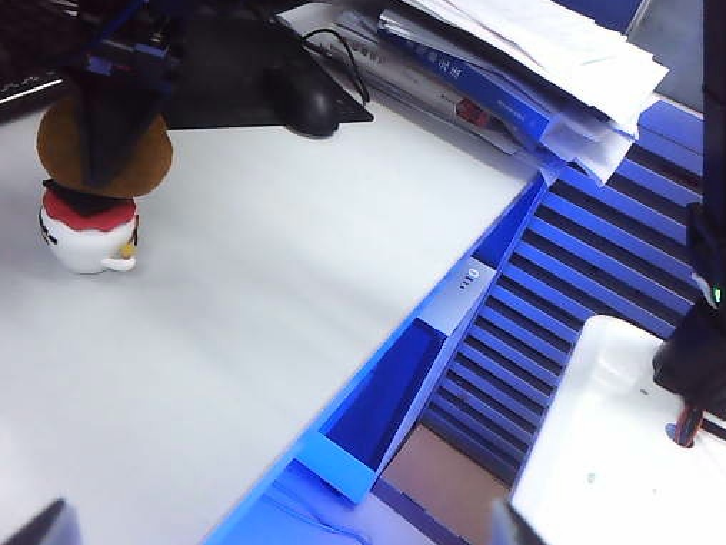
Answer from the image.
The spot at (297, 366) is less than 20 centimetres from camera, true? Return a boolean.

false

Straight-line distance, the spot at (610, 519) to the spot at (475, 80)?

about 48.1 centimetres

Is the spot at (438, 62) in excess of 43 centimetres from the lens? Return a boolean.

true

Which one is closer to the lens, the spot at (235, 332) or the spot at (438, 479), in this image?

the spot at (235, 332)

